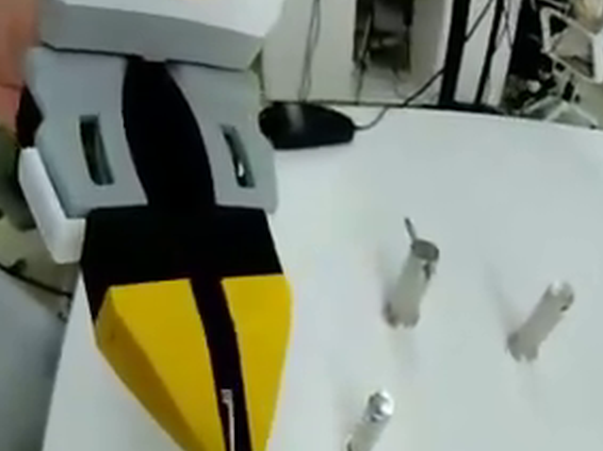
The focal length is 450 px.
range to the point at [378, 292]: 31.9 centimeters
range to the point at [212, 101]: 14.3 centimeters
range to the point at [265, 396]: 10.2 centimeters
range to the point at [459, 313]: 31.0 centimeters
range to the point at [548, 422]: 24.7 centimeters
